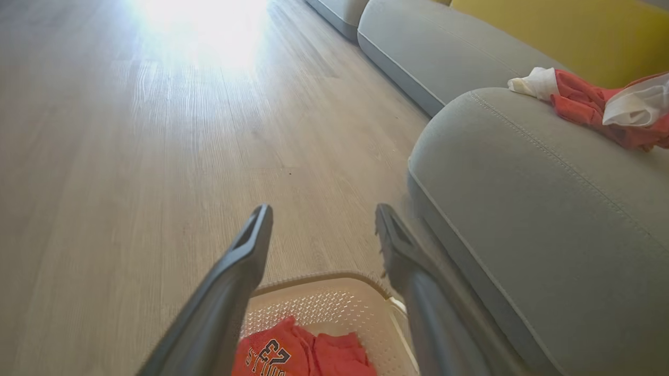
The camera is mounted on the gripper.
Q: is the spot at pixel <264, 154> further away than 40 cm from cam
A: yes
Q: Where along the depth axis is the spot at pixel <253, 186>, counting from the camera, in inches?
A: 25.2 in
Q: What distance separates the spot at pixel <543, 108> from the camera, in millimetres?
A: 464 mm
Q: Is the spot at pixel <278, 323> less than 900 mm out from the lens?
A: yes
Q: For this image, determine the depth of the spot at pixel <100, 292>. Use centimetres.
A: 41.0 cm
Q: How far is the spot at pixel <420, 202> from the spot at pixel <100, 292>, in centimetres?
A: 65.0 cm
